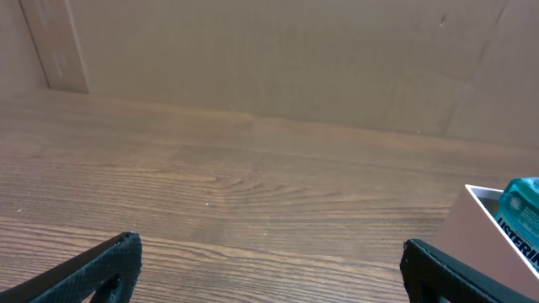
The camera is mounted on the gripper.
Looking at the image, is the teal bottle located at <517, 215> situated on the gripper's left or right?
Right.
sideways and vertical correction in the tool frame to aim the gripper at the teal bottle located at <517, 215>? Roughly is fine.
Right: 8 in / down: 3 in.
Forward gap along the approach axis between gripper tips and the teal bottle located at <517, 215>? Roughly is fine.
4 in.
